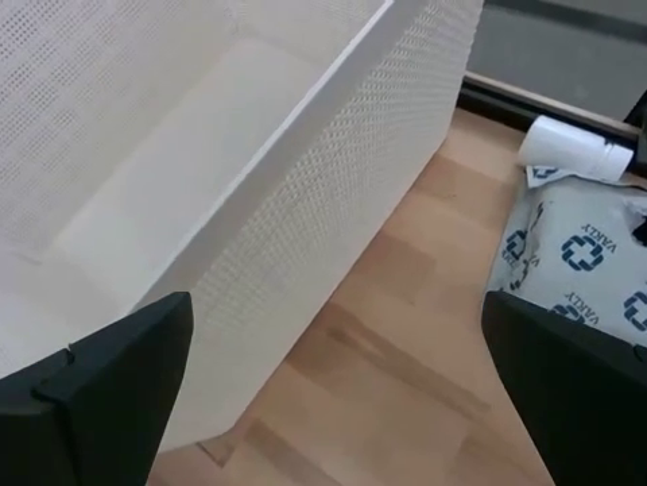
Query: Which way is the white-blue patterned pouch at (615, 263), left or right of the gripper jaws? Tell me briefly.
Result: right
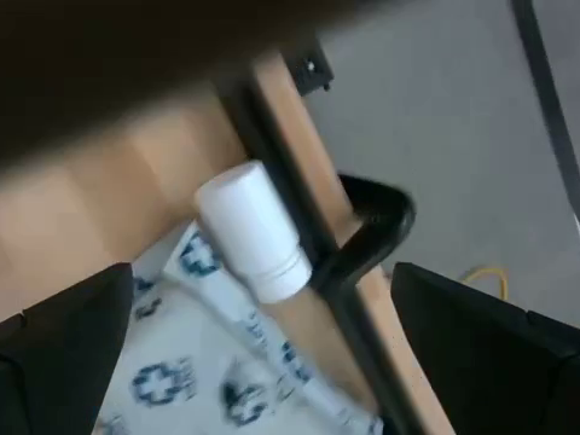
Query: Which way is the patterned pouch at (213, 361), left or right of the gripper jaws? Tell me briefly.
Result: left
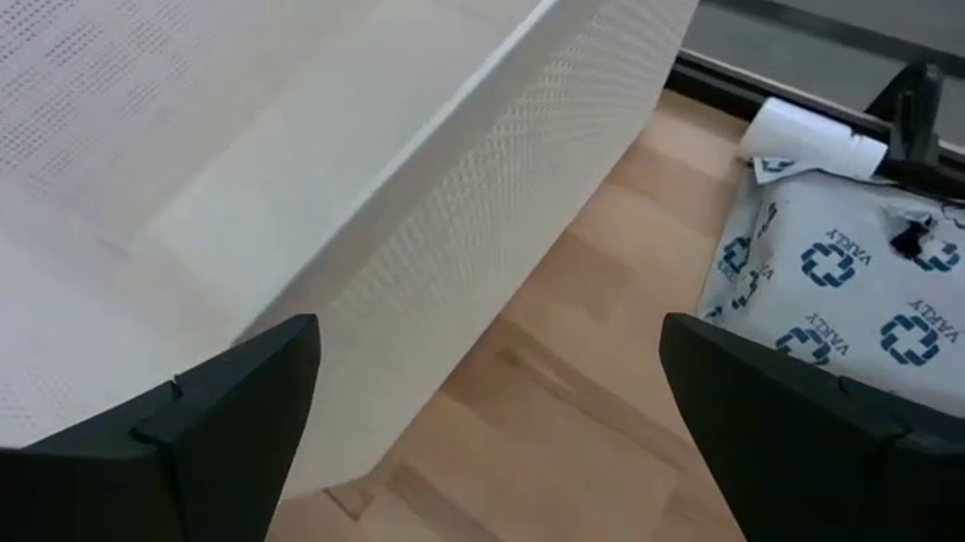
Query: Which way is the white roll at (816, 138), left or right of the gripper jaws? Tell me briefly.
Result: right
